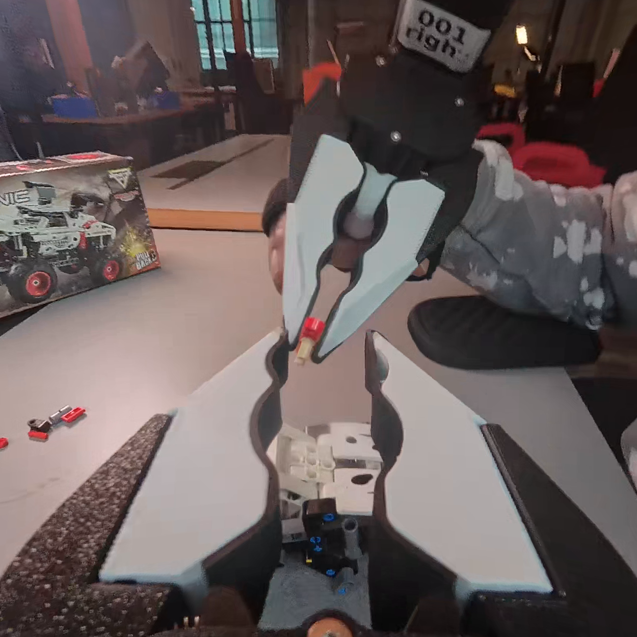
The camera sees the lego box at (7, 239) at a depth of 47.0 centimetres.
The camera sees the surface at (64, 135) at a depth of 294.8 centimetres.
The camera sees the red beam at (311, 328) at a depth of 17.3 centimetres.
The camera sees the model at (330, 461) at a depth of 19.2 centimetres.
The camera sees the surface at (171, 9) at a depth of 500.5 centimetres.
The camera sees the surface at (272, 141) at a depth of 161.4 centimetres.
